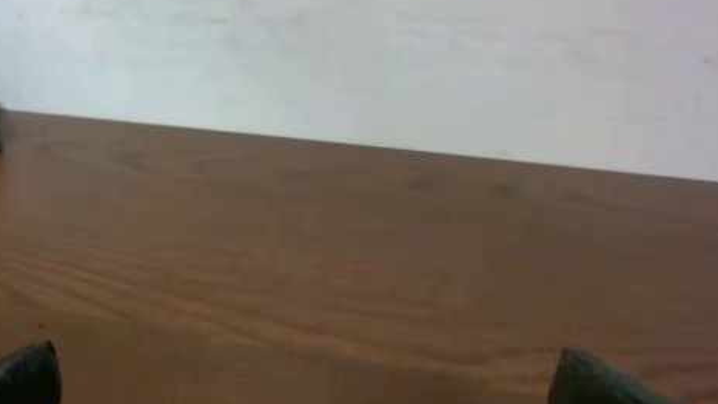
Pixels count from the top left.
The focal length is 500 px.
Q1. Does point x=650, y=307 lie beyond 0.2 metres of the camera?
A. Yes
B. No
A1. A

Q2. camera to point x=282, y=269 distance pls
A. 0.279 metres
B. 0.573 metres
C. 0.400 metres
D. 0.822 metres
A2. C

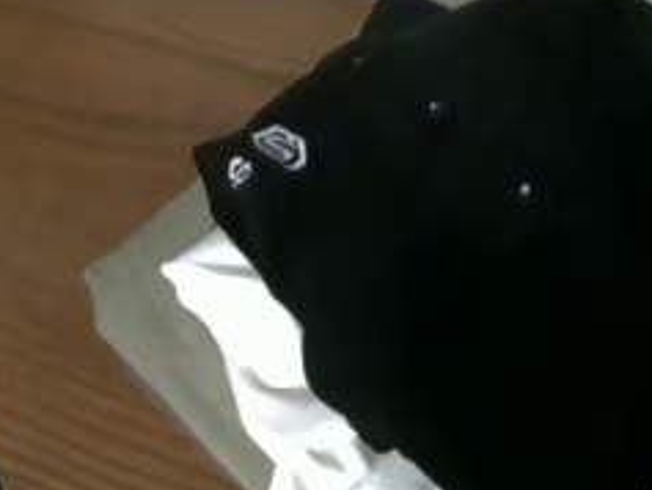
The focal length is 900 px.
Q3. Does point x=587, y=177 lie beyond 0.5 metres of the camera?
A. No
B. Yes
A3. A

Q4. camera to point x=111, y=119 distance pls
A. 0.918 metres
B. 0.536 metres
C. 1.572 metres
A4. B

